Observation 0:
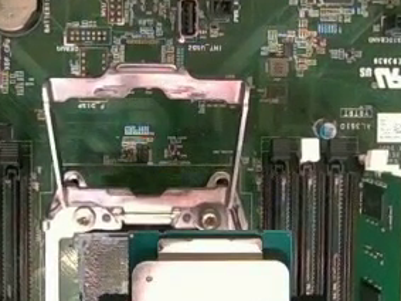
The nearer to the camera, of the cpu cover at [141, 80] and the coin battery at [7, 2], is the cpu cover.
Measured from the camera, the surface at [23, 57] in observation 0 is twenty-one centimetres away.
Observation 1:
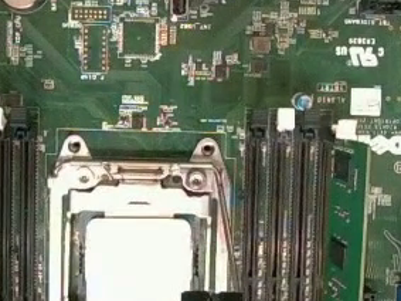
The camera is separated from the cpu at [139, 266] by twenty-four centimetres.
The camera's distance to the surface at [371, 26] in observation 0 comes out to twenty-one centimetres.
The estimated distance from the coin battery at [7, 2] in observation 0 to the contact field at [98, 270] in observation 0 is ten centimetres.
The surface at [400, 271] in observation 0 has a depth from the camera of nineteen centimetres.
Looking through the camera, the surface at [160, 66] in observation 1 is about twenty-three centimetres away.
